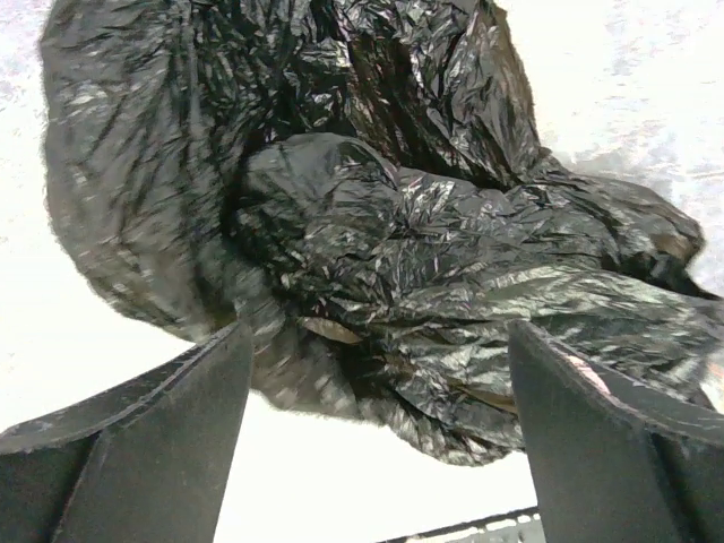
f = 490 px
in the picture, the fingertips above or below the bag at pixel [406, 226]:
Below
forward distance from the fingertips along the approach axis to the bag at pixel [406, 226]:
0.070 metres
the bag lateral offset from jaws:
Right: 0.012 metres
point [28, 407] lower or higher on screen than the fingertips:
Lower
